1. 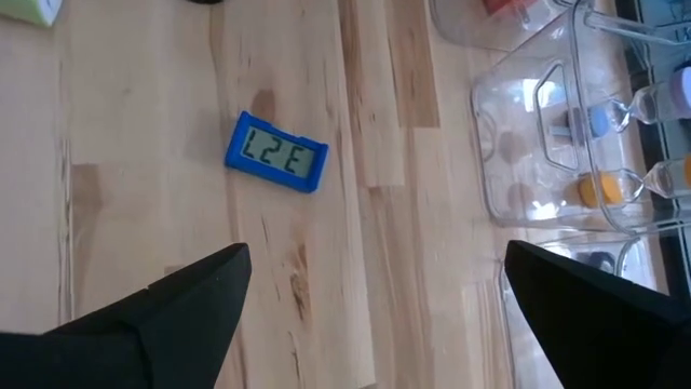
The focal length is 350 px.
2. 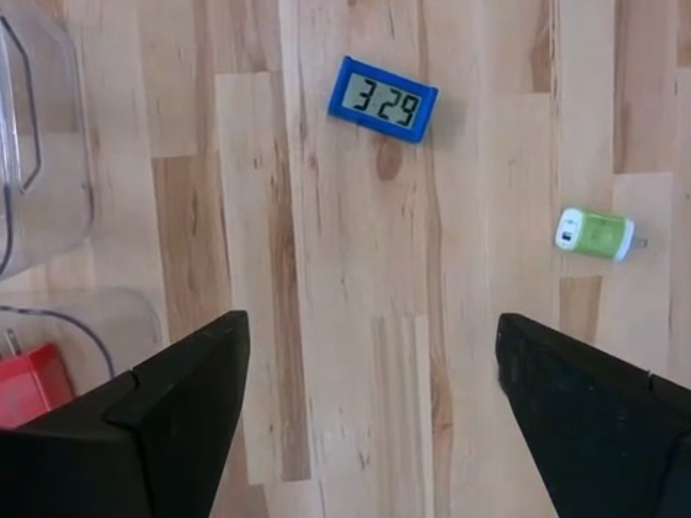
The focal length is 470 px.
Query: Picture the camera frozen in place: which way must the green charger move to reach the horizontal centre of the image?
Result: Left.
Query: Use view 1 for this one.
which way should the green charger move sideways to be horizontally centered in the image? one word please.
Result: Right.
